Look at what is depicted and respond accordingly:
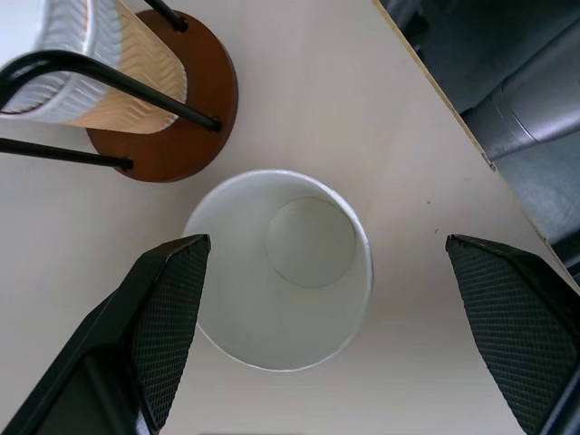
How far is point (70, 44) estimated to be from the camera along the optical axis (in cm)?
12.0

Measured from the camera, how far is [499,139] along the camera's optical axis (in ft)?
1.38

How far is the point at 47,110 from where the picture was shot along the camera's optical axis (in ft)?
0.44

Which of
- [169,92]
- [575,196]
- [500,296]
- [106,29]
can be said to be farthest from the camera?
[575,196]

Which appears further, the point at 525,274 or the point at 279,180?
the point at 279,180

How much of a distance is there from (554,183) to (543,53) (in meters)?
0.64

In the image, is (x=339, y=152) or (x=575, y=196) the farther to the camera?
(x=575, y=196)

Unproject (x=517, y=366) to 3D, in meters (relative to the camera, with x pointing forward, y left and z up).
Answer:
(0.073, -0.047, -0.031)

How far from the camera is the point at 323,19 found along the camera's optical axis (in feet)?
0.69

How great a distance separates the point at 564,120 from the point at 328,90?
0.29 meters

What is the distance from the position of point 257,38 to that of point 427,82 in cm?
10.6

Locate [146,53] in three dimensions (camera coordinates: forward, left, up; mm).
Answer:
(171, 70, 80)

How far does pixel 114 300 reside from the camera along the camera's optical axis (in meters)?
0.07

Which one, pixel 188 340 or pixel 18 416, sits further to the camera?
pixel 188 340

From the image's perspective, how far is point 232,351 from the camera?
137mm

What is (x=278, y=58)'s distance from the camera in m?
0.22

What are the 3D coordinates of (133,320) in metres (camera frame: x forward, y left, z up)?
(0.061, 0.027, -0.017)

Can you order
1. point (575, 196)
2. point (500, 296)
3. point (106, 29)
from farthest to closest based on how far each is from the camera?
point (575, 196) → point (106, 29) → point (500, 296)

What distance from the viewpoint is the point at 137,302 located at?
64 millimetres

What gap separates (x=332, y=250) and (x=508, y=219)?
101mm

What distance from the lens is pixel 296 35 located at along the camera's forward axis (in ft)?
0.70

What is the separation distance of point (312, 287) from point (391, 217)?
6.5 centimetres

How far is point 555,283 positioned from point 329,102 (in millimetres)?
169
